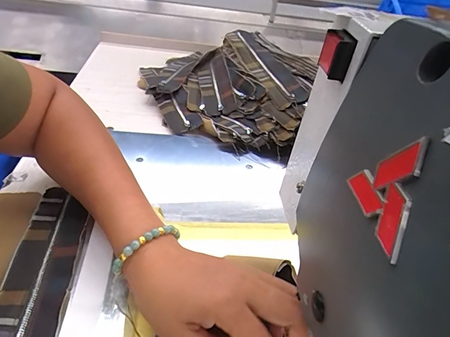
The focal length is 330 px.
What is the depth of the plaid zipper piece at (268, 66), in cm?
57.4
